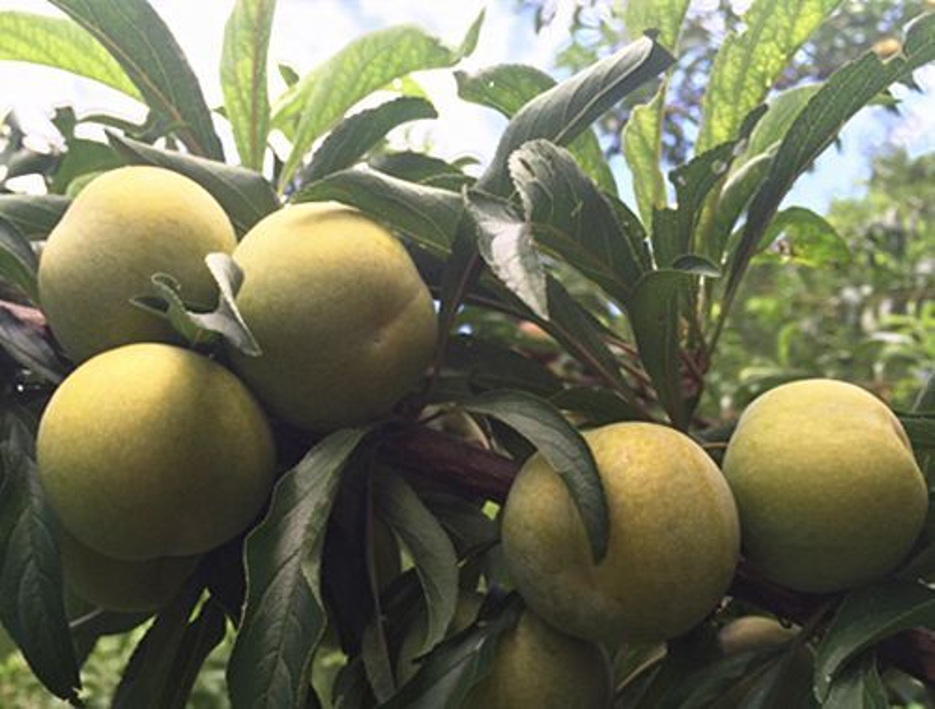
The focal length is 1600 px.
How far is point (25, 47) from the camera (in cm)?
42.9
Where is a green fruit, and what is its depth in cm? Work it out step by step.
Pixel: (642, 539)
Edge pixels: (511, 575), (733, 504)
Size in the image = √((733 − 511)² + (575 − 504)²) = 233 px
Actual size ≈ 5.0 cm
Distance = focal length × actual size / size in the image = 1600 × 5.0 / 233 = 34.3 cm
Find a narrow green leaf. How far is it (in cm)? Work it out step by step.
Pixel: (358, 81)
Edge pixels: (279, 126), (481, 14)
Size in the image = √((481 − 279)² + (126 − 14)²) = 231 px
Actual size ≈ 6.3 cm
Distance = focal length × actual size / size in the image = 1600 × 6.3 / 231 = 43.6 cm
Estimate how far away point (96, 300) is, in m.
0.36
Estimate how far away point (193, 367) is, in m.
0.35
